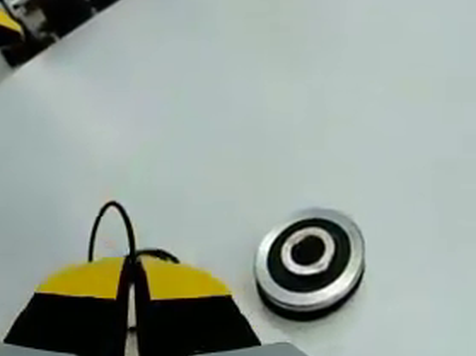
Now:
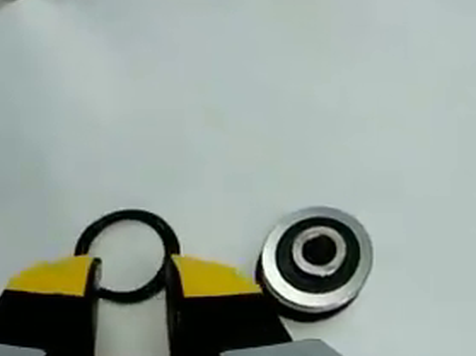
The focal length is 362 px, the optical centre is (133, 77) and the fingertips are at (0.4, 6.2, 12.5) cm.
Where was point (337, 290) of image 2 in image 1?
[328, 287]
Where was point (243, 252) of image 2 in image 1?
[239, 263]
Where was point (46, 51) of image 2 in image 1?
[48, 114]
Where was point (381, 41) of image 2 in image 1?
[353, 32]
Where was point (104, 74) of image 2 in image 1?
[103, 124]
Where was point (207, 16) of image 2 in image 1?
[187, 49]
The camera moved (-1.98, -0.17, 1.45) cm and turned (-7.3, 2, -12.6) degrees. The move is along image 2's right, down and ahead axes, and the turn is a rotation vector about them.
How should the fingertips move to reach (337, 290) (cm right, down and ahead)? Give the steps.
Match in image 1: (328, 287)
Lens distortion: too large to triangulate
Depth by eye ~ 9.1 cm
Right of the camera ~ 6.8 cm
Down from the camera ~ 7.1 cm
Offset = (right, down, depth) - fingertips = (6.8, 7.1, 9.1) - (0.4, 6.2, 12.5) = (6.4, 0.9, -3.4) cm
Between the fingers? no
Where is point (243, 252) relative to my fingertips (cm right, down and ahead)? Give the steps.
Match in image 1: (239, 263)
Lens distortion: too large to triangulate
Depth by eye ~ 13.2 cm
Right of the camera ~ 4.5 cm
Down from the camera ~ 7.3 cm
Offset = (right, down, depth) - fingertips = (4.5, 7.3, 13.2) - (0.4, 6.2, 12.5) = (4.1, 1.1, 0.7) cm
Between the fingers? maybe
